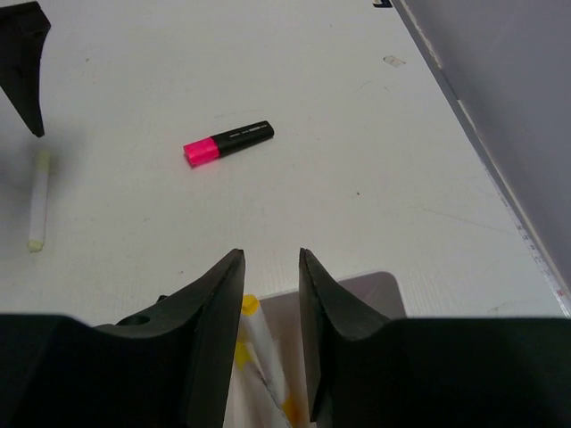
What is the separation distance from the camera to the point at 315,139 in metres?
0.427

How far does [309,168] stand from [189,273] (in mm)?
177

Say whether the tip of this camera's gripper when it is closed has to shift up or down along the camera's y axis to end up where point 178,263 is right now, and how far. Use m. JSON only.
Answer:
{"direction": "down", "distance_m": 0.025}

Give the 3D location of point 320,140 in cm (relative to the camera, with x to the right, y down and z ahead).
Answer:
(4.3, -9.6, 42.7)

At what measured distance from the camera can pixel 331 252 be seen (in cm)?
34.6

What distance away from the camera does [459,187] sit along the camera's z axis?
403 mm

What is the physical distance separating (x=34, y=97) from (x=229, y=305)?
0.306m

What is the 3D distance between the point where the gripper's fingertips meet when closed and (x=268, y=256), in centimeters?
19.1

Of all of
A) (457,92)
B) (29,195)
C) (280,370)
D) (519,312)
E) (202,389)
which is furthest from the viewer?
(457,92)

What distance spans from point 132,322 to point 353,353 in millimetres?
50

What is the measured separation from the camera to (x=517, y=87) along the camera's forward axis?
40.4cm

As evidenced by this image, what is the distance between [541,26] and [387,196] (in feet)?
0.791

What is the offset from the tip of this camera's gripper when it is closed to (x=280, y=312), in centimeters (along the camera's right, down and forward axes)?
(0.3, 4.4, 7.6)

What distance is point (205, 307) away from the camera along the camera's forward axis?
0.085 meters

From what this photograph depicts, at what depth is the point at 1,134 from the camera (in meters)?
0.394

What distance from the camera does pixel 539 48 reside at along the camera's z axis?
1.220ft

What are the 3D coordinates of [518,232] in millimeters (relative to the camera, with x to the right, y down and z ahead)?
(254, 14, 377)

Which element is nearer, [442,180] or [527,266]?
[527,266]

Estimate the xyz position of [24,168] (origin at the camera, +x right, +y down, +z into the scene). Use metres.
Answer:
(-0.281, -0.055, 0.372)

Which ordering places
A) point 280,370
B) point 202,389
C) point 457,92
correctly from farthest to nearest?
point 457,92 > point 280,370 > point 202,389

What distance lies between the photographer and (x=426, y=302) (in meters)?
0.325

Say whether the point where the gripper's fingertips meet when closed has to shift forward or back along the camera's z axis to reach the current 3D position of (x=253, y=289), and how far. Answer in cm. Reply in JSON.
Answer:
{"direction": "forward", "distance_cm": 17.1}

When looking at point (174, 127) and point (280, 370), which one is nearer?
point (280, 370)

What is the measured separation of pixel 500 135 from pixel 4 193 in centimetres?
57.1

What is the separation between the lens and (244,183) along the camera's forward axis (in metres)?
0.383

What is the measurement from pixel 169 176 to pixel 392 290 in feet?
0.915

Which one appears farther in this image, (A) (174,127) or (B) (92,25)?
(B) (92,25)
